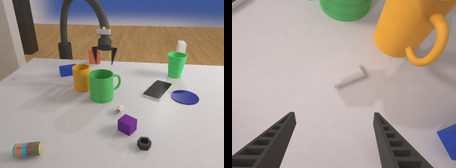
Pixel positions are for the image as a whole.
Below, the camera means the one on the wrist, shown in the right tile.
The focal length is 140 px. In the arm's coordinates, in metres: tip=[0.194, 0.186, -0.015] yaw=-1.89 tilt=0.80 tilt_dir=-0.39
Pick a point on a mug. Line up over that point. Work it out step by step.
Mug: pixel (413, 28)
Where the gripper would land if lowered vertically: (334, 123)
Gap right in the picture ≈ 0.084 m
Gap up in the picture ≈ 0.097 m
Picture right, in the arm's axes = (cos(yaw), sin(yaw)) = (cos(-1.89), sin(-1.89)) = (-0.314, -0.949)
Picture up, in the arm's axes = (-sin(yaw), cos(yaw)) = (0.949, -0.314)
Move = gap right * picture right + gap up * picture up = 0.084 * (-0.314, -0.949) + 0.097 * (0.949, -0.314) = (0.066, -0.110) m
Target = tip + move = (0.194, 0.186) + (0.066, -0.110) = (0.260, 0.076) m
Distance to move = sqrt(0.066^2 + (-0.110)^2) = 0.128 m
Lined up already (within 0.02 m)? 0.128 >= 0.02, so no
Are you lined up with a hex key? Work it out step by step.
Hex key: pixel (351, 79)
Where the gripper would land if lowered vertically: (334, 123)
Gap right in the picture ≈ 0.022 m
Gap up in the picture ≈ 0.057 m
Picture right, in the arm's axes = (cos(yaw), sin(yaw)) = (cos(-1.89), sin(-1.89)) = (-0.314, -0.949)
Picture up, in the arm's axes = (-sin(yaw), cos(yaw)) = (0.949, -0.314)
Move = gap right * picture right + gap up * picture up = 0.022 * (-0.314, -0.949) + 0.057 * (0.949, -0.314) = (0.047, -0.039) m
Target = tip + move = (0.194, 0.186) + (0.047, -0.039) = (0.241, 0.147) m
Distance to move = sqrt(0.047^2 + (-0.039)^2) = 0.061 m
Lined up (within 0.02 m)? 0.061 >= 0.02, so no
